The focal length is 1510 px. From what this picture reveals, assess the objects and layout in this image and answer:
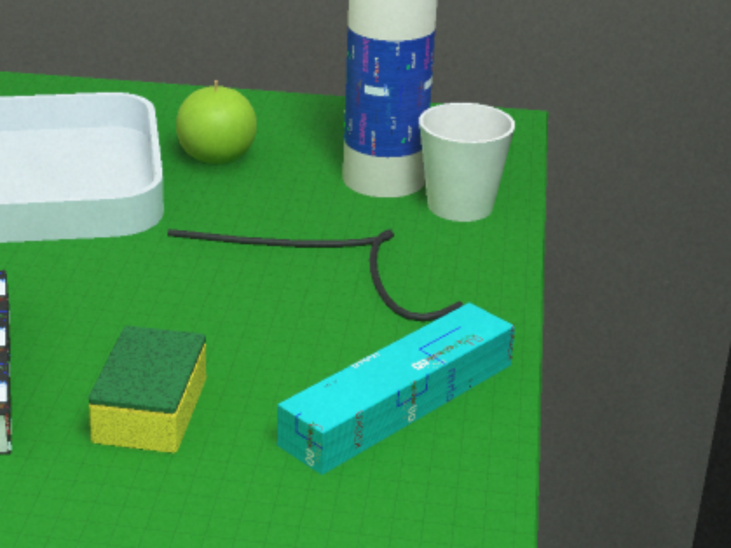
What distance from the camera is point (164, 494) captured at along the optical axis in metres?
0.99

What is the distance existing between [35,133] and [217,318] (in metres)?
0.38

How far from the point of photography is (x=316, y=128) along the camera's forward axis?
148.5 cm

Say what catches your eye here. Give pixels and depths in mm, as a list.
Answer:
- cup (464, 164): 1291 mm
- box (393, 388): 1040 mm
- tray (20, 168): 1381 mm
- sponge (149, 390): 1019 mm

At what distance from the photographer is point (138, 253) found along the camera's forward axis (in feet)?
4.13

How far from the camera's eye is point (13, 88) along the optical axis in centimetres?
154.7

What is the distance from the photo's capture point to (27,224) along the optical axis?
49.67 inches

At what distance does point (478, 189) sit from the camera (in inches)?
51.56

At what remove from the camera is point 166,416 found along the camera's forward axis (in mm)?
1007

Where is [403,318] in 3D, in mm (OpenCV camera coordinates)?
(30, 35, 1187)

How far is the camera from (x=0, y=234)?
126.2 centimetres

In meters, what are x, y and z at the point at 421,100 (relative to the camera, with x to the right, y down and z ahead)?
(0.049, -0.152, 1.328)
